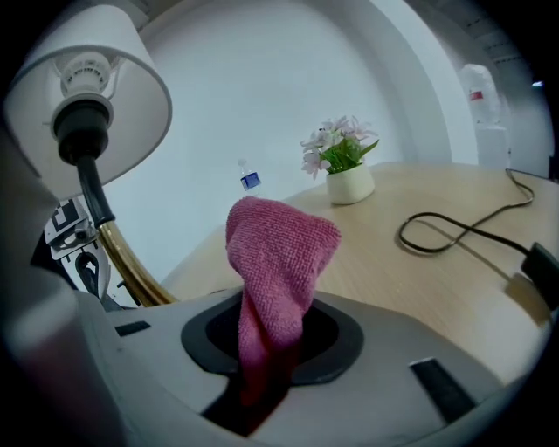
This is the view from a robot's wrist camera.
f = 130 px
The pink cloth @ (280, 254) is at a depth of 0.060 m.
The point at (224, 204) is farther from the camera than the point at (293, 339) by 0.639 m.
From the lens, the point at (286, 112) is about 0.539 m away.
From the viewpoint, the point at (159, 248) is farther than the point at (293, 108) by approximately 0.266 m.
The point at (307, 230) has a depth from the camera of 0.062 m.
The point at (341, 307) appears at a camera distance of 0.061 m.
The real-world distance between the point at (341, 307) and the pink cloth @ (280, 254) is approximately 0.047 m.
